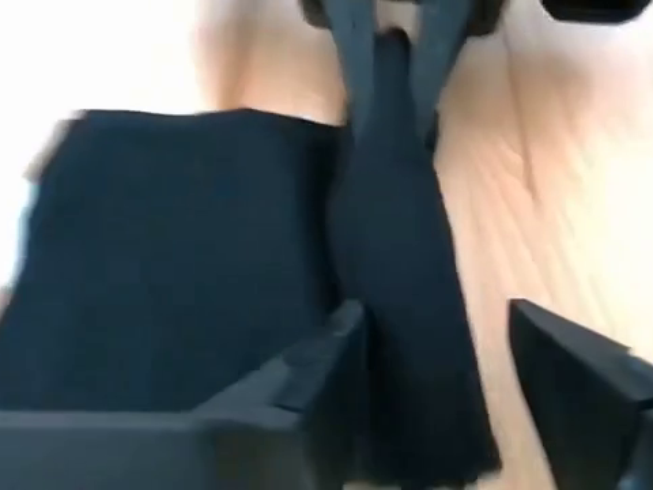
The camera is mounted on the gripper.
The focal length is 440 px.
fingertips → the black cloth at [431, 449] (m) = 0.048
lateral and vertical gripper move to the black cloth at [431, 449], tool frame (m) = right: 0.001 and down: 0.047
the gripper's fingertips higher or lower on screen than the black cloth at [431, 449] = higher
